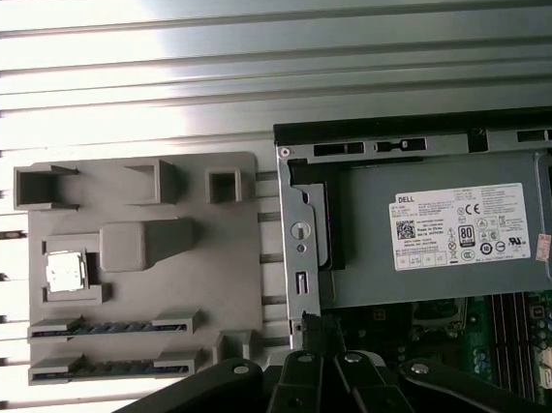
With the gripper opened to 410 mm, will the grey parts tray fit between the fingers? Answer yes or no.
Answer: Yes
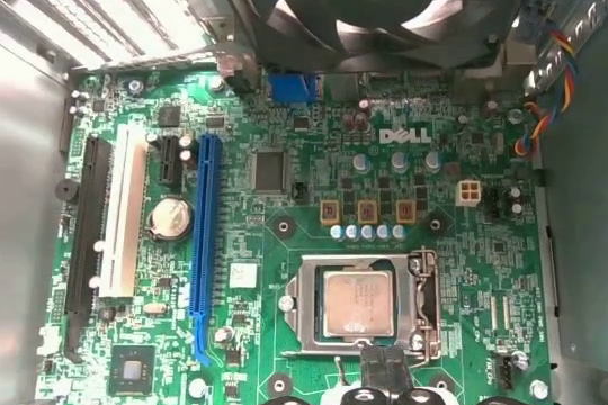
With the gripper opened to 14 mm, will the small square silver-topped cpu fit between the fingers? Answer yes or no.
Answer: No
